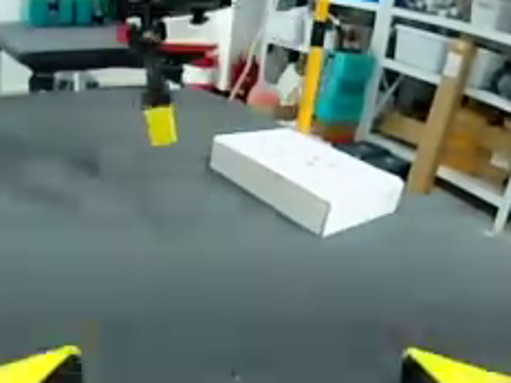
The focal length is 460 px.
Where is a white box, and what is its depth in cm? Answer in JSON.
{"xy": [324, 188], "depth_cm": 48.9}
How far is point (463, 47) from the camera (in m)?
2.25
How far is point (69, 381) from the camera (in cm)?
10.0
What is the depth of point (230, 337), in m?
0.32
